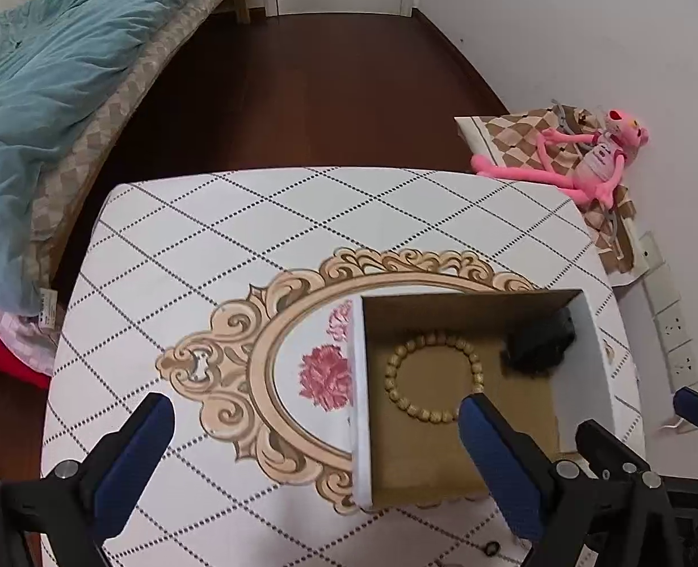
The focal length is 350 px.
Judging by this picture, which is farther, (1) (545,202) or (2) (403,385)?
(1) (545,202)

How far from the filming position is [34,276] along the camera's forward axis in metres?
0.302

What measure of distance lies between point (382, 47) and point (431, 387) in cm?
178.1

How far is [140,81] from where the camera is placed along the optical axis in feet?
1.730

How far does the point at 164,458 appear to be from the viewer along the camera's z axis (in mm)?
208

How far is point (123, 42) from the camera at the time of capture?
0.439 metres

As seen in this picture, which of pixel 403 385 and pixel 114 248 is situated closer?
pixel 403 385

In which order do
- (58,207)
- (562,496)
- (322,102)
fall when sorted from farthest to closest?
(322,102)
(58,207)
(562,496)

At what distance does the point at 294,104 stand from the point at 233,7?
124.8 centimetres

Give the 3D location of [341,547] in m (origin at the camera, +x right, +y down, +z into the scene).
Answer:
(0.000, 0.181, 0.190)

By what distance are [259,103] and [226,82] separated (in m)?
0.271

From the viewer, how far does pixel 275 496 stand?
0.673 feet

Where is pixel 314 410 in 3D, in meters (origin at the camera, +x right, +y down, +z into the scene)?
(-0.024, 0.091, 0.238)

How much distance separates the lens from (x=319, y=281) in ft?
0.950

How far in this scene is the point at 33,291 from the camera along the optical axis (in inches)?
11.21

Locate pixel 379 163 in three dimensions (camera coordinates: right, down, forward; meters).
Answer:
(0.099, -0.364, 1.018)

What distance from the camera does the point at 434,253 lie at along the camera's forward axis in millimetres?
311

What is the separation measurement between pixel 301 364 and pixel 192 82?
152.2cm

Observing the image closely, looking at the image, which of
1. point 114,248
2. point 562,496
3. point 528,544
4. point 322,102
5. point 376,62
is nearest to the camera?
point 562,496

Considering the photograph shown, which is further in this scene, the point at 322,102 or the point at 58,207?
the point at 322,102

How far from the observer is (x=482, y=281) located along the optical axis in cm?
30.0

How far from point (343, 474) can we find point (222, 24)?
242.9cm

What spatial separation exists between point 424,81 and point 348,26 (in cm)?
75.5
